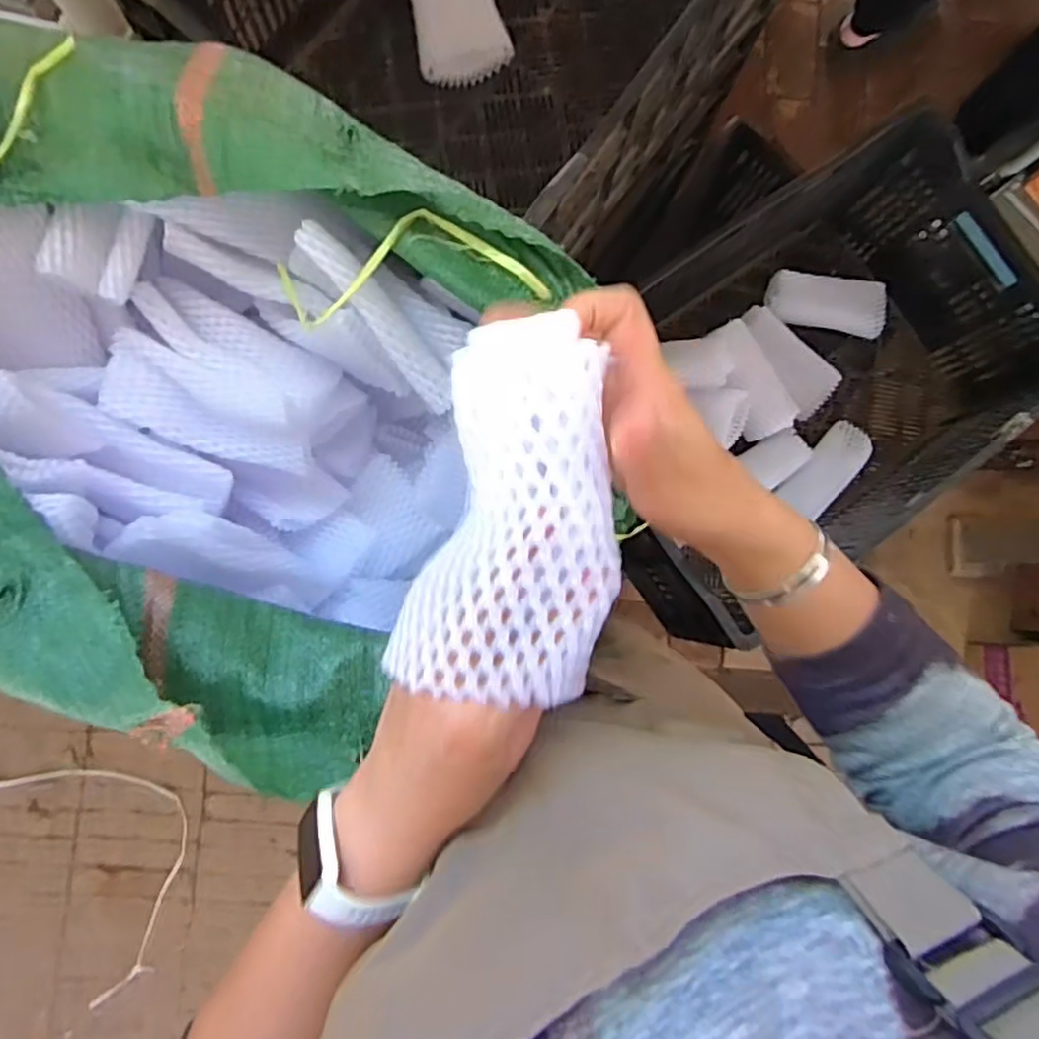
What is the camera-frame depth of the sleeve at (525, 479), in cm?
26.8
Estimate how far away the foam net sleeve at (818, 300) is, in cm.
96.3
